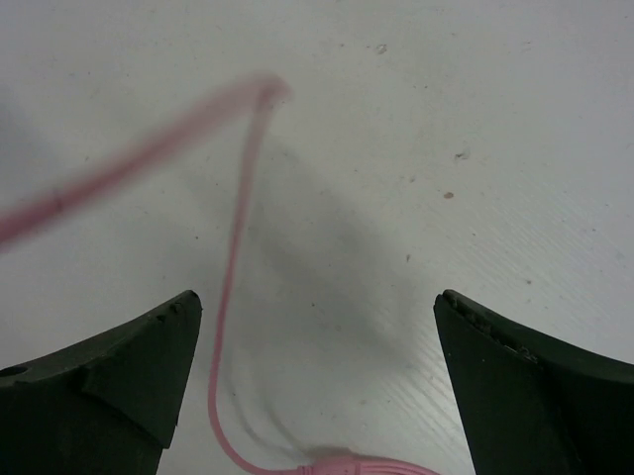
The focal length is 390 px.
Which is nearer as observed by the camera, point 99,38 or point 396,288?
point 396,288

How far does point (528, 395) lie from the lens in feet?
0.273

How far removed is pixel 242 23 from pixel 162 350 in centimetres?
24.1

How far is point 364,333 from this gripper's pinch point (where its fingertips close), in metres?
0.098

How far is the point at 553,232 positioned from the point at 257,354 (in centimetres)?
19.7

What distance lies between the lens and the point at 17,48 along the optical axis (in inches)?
10.91

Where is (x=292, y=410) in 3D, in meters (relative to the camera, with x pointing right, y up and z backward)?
(-0.017, -0.102, -0.233)

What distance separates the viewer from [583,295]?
23.1 centimetres

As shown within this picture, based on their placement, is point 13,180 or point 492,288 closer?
point 492,288

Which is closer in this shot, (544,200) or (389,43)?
(544,200)

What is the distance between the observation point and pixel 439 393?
0.229 metres

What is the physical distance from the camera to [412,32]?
0.260 metres

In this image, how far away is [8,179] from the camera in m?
0.265

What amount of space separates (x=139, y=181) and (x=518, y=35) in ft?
0.886

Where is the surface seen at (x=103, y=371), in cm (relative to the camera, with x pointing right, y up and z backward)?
(-4.7, -2.8, -8.2)

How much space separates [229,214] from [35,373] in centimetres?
18.3

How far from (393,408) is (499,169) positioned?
161 mm

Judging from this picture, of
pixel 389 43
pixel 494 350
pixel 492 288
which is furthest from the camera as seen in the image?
pixel 389 43

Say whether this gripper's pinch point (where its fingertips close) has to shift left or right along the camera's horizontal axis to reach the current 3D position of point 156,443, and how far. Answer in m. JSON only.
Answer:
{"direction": "left", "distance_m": 0.044}

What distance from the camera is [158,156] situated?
10.23 inches

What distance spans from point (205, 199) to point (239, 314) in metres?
0.078

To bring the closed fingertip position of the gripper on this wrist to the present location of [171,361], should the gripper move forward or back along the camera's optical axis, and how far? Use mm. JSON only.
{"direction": "back", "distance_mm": 29}

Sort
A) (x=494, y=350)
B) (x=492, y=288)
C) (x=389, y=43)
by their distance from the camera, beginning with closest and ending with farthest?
(x=494, y=350) → (x=492, y=288) → (x=389, y=43)

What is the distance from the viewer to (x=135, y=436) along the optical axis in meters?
0.096

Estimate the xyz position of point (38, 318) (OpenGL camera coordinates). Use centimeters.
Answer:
(-18.5, -5.1, -25.1)

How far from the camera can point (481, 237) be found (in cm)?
23.9

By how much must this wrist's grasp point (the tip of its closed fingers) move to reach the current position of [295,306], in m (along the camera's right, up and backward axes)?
(-0.014, -0.018, -0.093)
